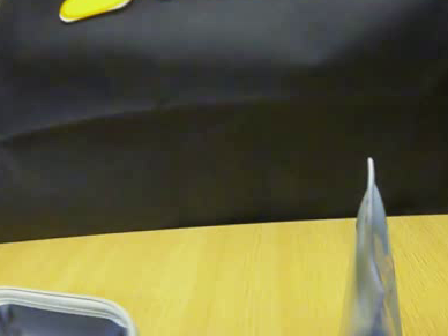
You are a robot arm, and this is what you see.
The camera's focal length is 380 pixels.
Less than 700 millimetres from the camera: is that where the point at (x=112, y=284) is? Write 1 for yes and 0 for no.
1

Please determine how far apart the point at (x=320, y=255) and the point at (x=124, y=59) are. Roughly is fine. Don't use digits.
three hundred sixty-five millimetres

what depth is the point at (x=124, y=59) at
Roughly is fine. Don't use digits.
four hundred thirty-nine millimetres

